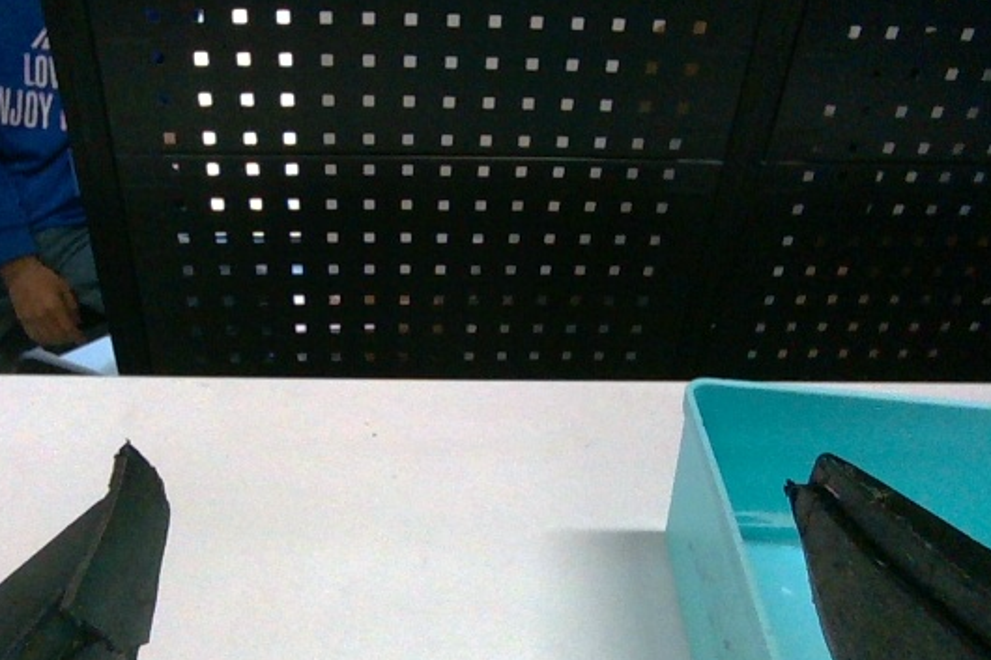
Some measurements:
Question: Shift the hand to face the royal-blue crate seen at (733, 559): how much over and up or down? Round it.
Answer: 0.12 m to the right / 0.16 m down

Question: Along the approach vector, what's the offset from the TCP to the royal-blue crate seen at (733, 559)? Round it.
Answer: 0.13 m

